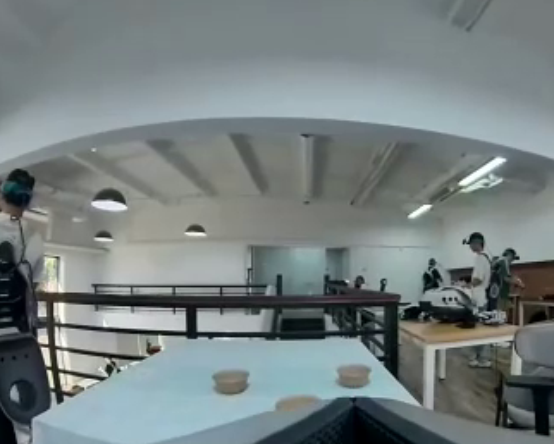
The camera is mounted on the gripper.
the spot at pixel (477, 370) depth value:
211.9 cm
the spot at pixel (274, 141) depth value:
516.0 cm
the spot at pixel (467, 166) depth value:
404.3 cm
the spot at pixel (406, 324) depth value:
172.5 cm
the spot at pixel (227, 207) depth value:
634.0 cm
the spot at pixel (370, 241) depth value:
564.4 cm
